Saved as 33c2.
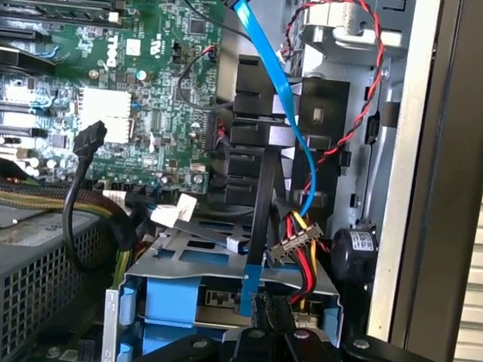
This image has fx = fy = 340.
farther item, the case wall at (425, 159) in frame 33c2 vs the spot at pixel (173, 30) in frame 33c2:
The spot at pixel (173, 30) in frame 33c2.
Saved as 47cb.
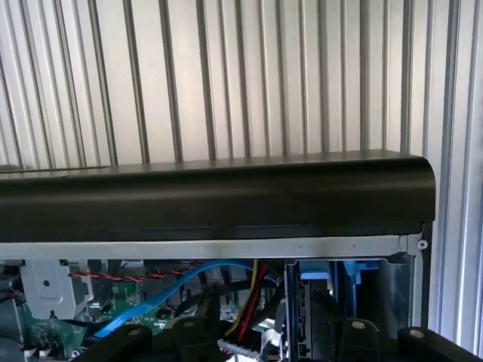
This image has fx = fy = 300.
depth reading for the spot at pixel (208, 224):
16 cm.
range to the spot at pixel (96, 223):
17 cm.
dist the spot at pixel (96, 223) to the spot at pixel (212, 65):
21 cm.
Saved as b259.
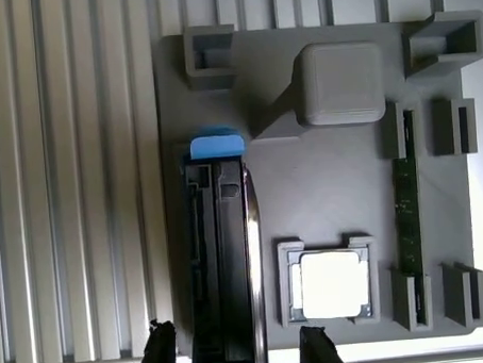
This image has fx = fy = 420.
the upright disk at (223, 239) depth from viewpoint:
13 cm.
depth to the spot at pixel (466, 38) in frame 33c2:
14 cm.
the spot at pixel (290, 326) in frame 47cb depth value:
19 cm.
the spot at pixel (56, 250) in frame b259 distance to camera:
28 cm.
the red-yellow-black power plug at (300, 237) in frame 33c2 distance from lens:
14 cm.
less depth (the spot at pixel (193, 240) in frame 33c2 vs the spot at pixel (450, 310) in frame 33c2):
The spot at pixel (450, 310) in frame 33c2.
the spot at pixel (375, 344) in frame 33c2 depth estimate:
9 cm.
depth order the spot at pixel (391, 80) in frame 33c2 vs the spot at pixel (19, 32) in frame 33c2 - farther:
The spot at pixel (19, 32) in frame 33c2.
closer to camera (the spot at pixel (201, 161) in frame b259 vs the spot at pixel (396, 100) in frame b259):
The spot at pixel (201, 161) in frame b259.
